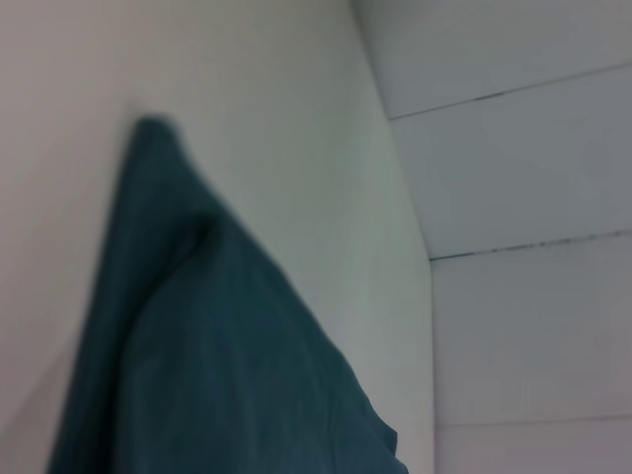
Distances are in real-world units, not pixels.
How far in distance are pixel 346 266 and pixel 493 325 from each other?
58.7cm

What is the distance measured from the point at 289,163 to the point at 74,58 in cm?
27.1

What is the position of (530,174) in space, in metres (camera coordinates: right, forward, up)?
(0.395, 1.080, 0.119)

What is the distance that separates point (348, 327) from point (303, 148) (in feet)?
0.613

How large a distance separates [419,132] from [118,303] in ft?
2.829

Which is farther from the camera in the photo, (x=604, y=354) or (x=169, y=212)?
(x=604, y=354)

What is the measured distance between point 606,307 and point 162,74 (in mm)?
956

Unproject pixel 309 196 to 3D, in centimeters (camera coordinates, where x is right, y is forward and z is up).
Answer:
(0.0, 56.6, 4.2)

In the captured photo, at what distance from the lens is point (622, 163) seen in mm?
1031

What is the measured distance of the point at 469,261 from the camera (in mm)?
1251

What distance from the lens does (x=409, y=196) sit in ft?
3.804

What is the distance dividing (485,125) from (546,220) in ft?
0.835

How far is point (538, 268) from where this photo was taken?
1168 millimetres

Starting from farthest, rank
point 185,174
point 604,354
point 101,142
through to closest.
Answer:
point 604,354 > point 185,174 > point 101,142

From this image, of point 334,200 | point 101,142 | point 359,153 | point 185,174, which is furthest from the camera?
point 359,153

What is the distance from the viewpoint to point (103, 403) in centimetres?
24.7

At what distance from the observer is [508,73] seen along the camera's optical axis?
948 millimetres

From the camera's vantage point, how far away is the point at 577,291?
1.101 meters

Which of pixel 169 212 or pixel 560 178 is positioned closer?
pixel 169 212

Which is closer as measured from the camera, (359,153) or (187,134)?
(187,134)

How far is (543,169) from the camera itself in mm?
1068

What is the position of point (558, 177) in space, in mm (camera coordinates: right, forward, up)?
(441, 1074, 112)

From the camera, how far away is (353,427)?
568 mm
